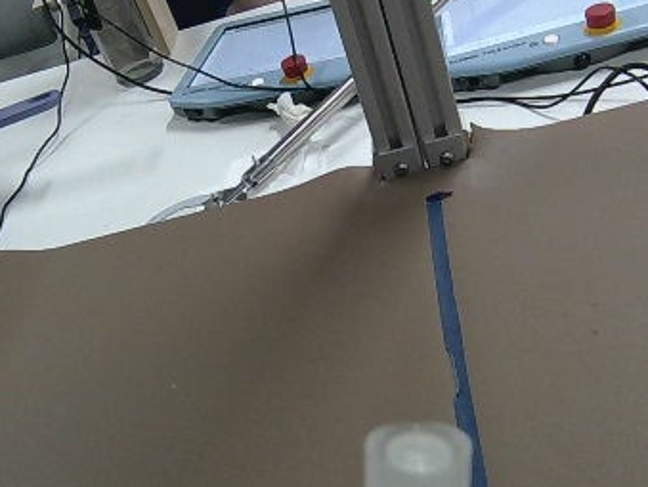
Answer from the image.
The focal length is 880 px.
[request] Could you estimate how far the point at 60,358 is from the camera? Reply in plain English.
[reply] Seen from the camera, the point at 60,358 lies at a depth of 59.1 cm.
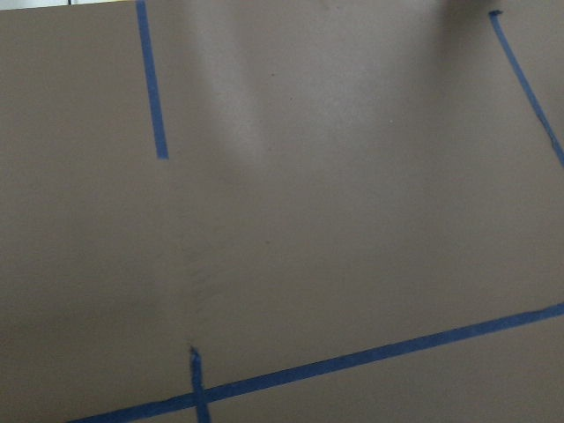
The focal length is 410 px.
[request] Could you estimate how far the point at 249,57 is from the camera? Reply in plain English.
[reply] Seen from the camera, the point at 249,57 lies at a depth of 42.5 cm.
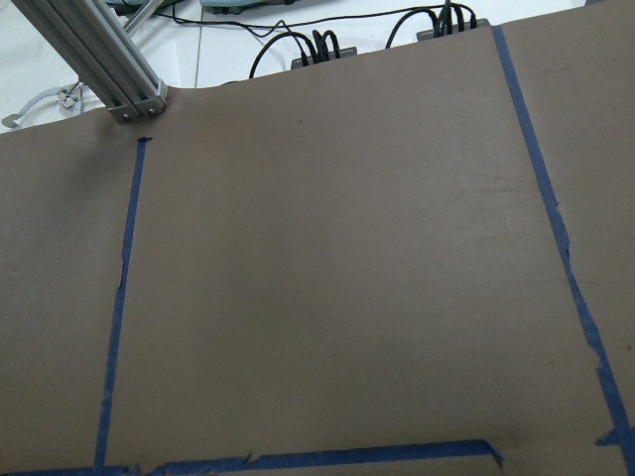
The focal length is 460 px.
[request] Could you estimate how far the point at 342,250 is from the camera? Reply in plain English.
[reply] Seen from the camera, the point at 342,250 lies at a depth of 41.0 cm.
